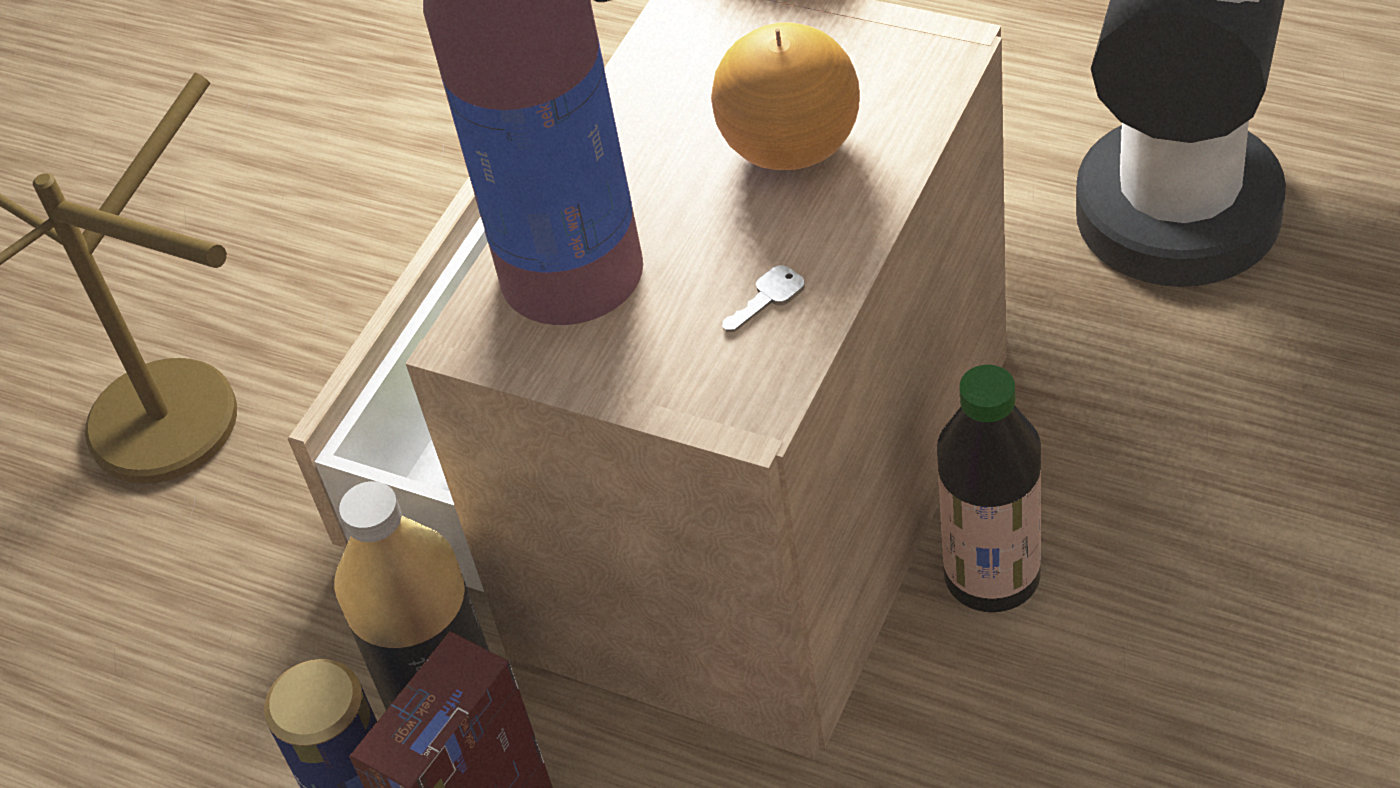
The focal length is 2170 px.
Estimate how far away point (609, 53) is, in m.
1.652
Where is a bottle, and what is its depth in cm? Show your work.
Pixel: (990, 495)
Endpoints: (939, 488), (1040, 488)
Span in pixels = 1040 - 939 = 101 px
Actual span ≈ 5.6 cm
Distance = focal length * actual span / span in pixels = 2170 * 5.6 / 101 = 120.3 cm
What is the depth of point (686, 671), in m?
1.228
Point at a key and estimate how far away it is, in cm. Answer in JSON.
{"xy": [768, 294], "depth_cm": 109.9}
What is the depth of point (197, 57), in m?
1.707
